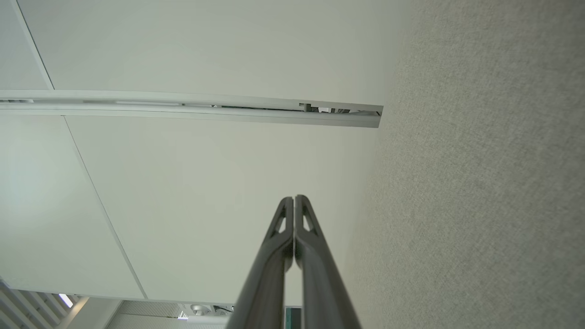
<question>Please determine how far apart the surface at <502, 254> and the surface at <526, 284> are.</question>
<answer>2.1cm</answer>
<question>In this picture, how far from the camera is the surface at <502, 254>?
A) 2.4cm
B) 7.7cm
C) 13.7cm
D) 4.3cm</question>
<answer>C</answer>
<question>distance from camera to the surface at <494, 225>?
A) 31.1cm
B) 6.8cm
C) 14.5cm</question>
<answer>C</answer>
